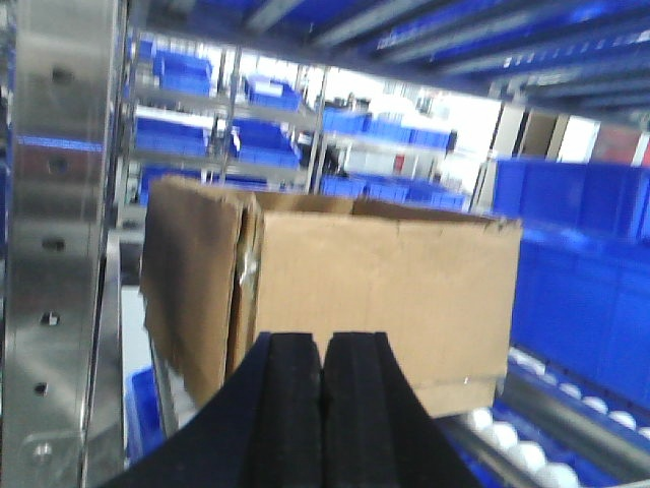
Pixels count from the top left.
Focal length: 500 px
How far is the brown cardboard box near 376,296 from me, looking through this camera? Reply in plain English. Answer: About 451 mm.
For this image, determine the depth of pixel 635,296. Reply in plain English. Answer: Pixel 635,296 sits about 667 mm away.
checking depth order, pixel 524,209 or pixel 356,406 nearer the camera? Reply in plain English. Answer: It's pixel 356,406.
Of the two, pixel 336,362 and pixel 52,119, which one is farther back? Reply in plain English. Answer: That would be pixel 52,119.
